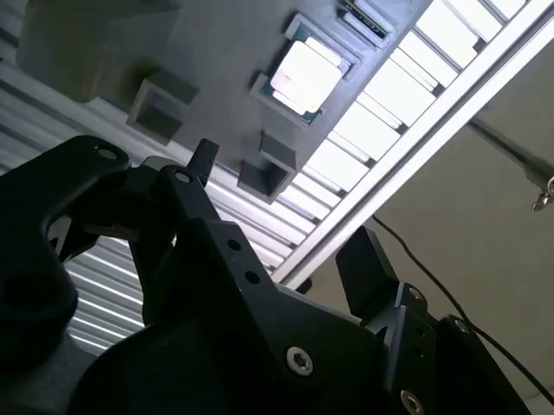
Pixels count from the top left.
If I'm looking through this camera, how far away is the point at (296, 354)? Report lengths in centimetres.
6.2 cm or so.
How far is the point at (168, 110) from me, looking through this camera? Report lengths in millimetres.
Estimated at 279 mm.
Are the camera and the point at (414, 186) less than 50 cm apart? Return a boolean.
False
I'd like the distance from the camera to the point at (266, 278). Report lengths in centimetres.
7.8 cm or so.
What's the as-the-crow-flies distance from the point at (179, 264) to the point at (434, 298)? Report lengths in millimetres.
Estimated: 1706 mm.
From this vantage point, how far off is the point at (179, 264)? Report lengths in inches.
Close to 3.4 in.
